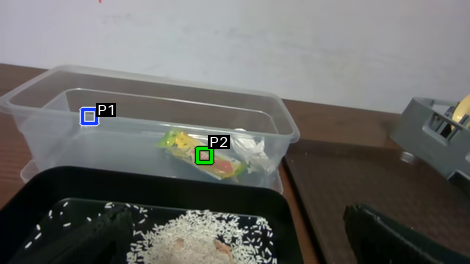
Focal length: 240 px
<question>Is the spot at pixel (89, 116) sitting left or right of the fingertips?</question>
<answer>left</answer>
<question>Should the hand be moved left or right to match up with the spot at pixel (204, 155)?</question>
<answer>left</answer>
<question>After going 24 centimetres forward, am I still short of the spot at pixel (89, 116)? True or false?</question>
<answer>false</answer>
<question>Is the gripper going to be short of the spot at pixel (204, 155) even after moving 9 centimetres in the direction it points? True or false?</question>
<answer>true</answer>
